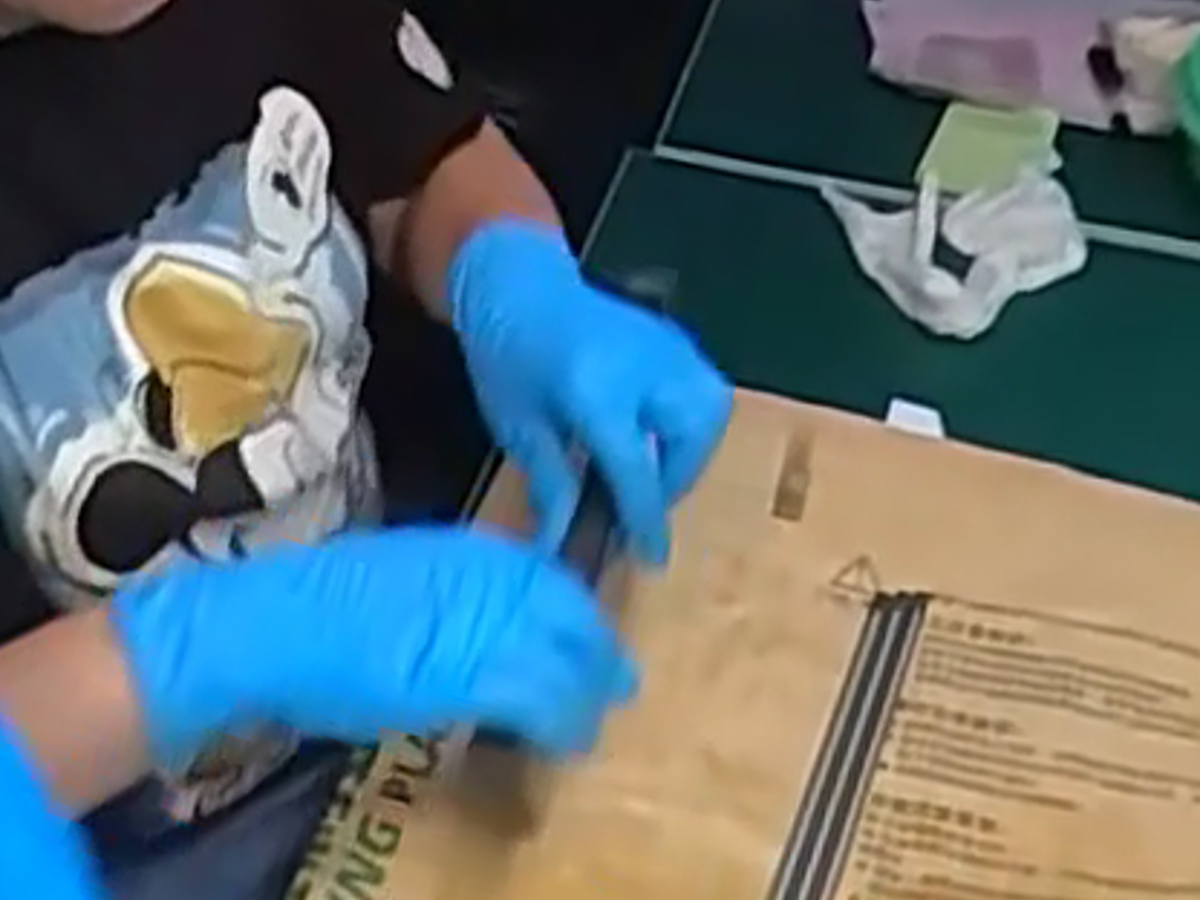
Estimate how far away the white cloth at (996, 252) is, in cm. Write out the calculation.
Edge pixels: (855, 261), (1087, 242)
Physical size ~ 12.8 cm
Apparent size = sqrt((1087 - 855)**2 + (261 - 242)**2) = 233 px
Focal length ~ 1870 px
Depth = focal length * physical size / apparent size = 1870 * 12.8 / 233 = 102.7 cm
